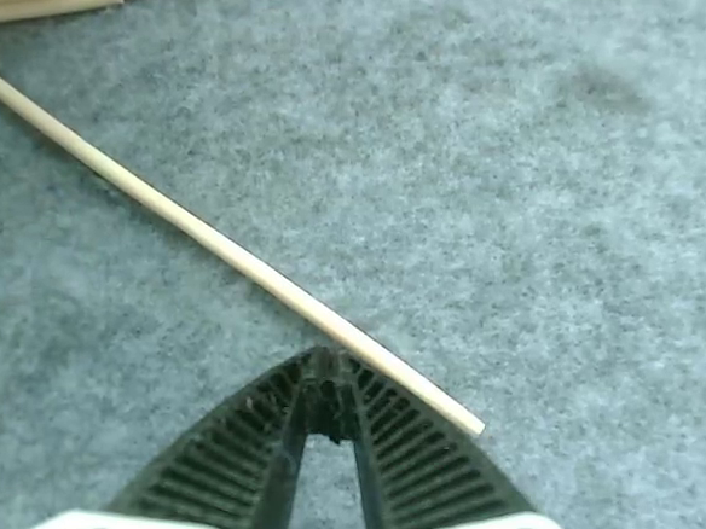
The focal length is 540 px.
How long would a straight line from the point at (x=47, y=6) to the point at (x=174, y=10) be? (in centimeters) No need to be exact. 4 cm
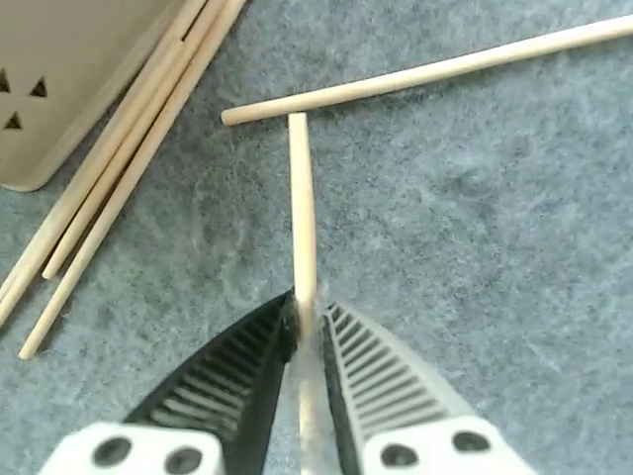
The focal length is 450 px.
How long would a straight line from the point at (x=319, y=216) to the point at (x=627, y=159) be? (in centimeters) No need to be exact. 11 cm
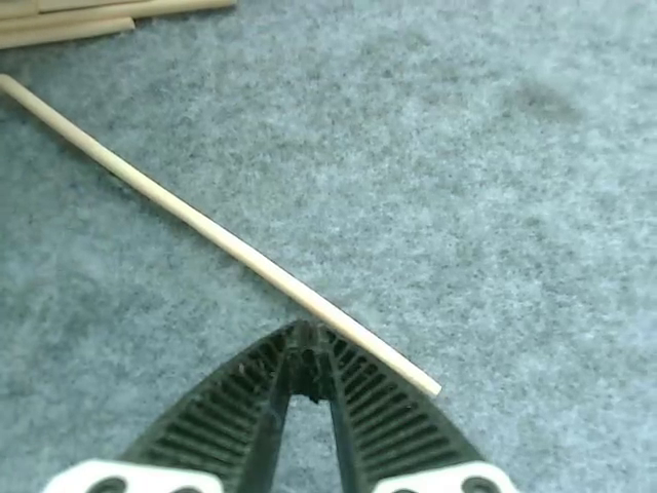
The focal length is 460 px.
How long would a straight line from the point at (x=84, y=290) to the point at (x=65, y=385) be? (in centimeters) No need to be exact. 3 cm
